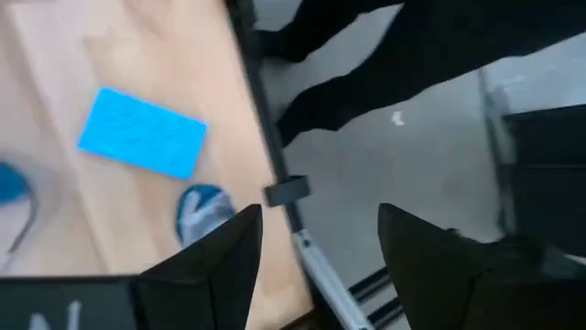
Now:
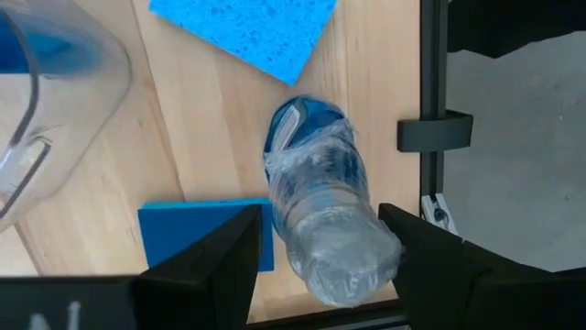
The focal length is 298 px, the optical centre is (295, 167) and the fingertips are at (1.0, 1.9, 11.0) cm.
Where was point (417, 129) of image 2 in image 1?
[277, 190]
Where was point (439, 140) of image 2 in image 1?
[292, 194]
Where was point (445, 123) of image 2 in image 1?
[291, 183]
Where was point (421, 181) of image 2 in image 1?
[289, 223]
